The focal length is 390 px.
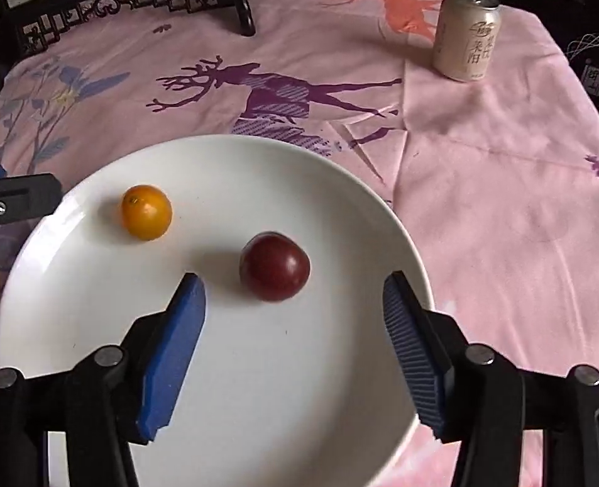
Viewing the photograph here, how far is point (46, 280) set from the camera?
217 mm

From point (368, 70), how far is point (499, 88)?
0.464 ft

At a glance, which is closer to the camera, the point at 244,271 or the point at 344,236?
the point at 244,271

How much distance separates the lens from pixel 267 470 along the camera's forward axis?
0.17 meters

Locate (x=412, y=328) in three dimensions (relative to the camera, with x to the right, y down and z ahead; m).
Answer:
(0.028, 0.022, 0.093)

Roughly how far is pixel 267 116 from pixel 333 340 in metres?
0.19

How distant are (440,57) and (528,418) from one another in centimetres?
37.2

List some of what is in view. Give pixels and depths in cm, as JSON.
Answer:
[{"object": "can", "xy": [466, 34], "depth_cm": 30.6}]

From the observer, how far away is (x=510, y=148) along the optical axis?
0.924 ft

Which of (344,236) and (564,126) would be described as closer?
(344,236)

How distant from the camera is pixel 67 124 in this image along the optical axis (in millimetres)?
323

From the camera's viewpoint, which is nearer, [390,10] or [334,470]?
[334,470]

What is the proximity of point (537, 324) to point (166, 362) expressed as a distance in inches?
8.62

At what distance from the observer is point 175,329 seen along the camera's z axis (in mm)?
93

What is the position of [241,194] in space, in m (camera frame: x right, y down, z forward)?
(-0.039, -0.033, 0.259)

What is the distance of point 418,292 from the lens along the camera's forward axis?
19.7 centimetres

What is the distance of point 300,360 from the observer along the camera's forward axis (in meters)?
0.20

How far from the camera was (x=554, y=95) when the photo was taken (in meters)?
0.33
